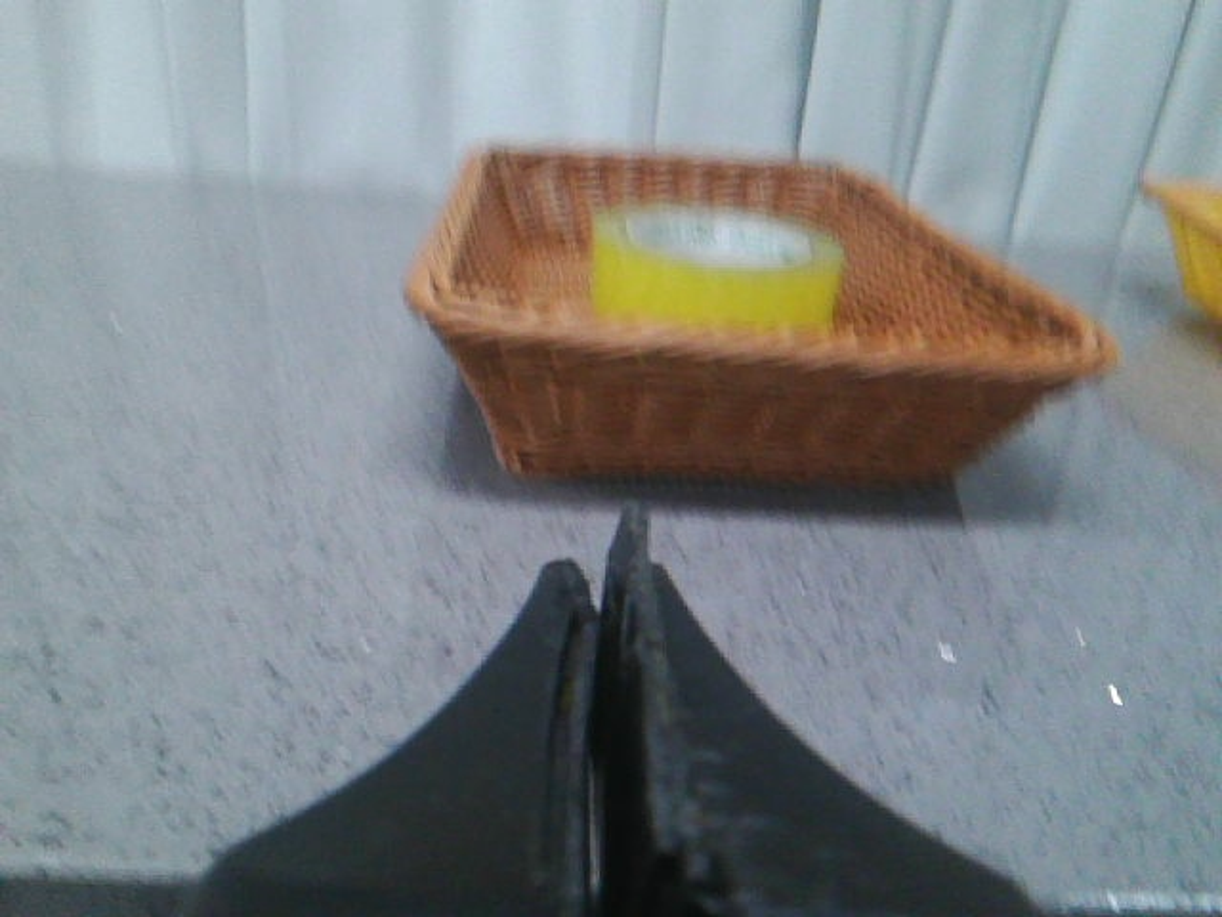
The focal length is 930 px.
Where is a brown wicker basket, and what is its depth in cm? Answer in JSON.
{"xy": [944, 348], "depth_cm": 29.7}
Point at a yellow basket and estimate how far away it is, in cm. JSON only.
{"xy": [1194, 243], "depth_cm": 58.1}
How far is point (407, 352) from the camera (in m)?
0.436
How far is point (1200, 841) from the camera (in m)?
0.208
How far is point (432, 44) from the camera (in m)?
0.703
